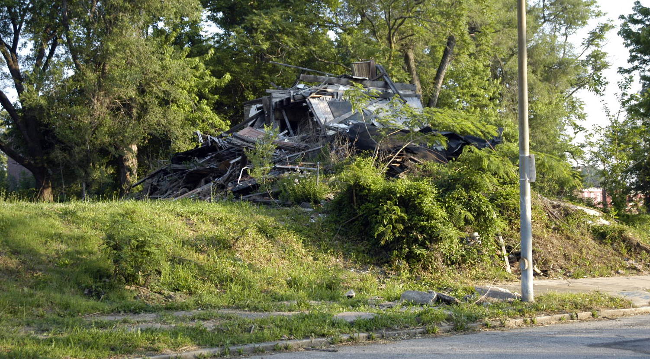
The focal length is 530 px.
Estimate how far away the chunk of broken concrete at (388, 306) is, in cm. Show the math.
Edges: (377, 306), (396, 304)
Actual size ≈ 34.0 cm
Apparent size = sqrt((396 - 377)^2 + (306 - 304)^2) = 19 px
Depth = focal length * actual size / apparent size = 530 * 34.0 / 19 = 948.4 cm
